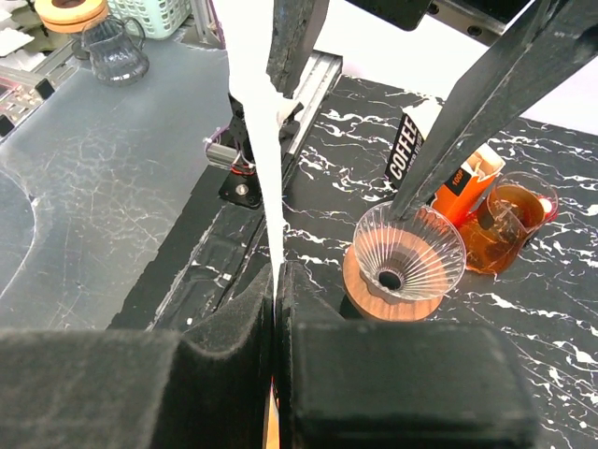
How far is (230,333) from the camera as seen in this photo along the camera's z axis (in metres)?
0.076

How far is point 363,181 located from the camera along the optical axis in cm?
59.7

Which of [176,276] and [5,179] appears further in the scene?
[5,179]

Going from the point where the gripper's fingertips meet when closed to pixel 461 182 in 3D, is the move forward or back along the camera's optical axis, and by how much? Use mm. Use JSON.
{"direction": "forward", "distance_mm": 303}

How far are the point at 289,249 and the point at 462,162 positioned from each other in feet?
1.355

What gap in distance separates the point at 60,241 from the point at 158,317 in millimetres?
206

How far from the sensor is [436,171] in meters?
0.133

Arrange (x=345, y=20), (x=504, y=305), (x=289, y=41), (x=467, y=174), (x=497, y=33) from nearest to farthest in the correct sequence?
1. (x=289, y=41)
2. (x=497, y=33)
3. (x=467, y=174)
4. (x=504, y=305)
5. (x=345, y=20)

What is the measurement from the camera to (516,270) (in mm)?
515

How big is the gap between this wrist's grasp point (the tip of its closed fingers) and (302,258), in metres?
0.376

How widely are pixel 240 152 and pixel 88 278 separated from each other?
0.292 m

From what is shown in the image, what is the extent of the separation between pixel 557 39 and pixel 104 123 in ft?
2.389

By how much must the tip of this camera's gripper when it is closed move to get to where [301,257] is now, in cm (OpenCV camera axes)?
(1.0, 2.6, 37.6)

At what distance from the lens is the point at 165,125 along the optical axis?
66.6cm

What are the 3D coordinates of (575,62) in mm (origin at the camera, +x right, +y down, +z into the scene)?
(78, -47, 103)

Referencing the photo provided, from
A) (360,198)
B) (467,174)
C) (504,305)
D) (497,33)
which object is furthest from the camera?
(360,198)

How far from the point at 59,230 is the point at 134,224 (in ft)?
0.373

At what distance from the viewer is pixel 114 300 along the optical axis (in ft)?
1.613

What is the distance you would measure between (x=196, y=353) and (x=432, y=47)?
29.63 inches

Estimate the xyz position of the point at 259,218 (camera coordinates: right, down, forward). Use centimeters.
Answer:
(-6.2, -1.5, 56.2)

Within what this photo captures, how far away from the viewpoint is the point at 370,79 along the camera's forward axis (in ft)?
2.488

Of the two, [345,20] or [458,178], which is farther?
[345,20]

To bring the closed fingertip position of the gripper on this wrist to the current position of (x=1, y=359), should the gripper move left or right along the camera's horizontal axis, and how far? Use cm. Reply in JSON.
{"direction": "left", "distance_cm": 1.7}

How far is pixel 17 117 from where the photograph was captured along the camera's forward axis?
0.670 metres

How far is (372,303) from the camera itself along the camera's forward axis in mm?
339

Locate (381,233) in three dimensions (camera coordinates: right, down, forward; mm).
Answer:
(81, 5, 363)

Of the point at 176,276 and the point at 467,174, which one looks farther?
the point at 176,276
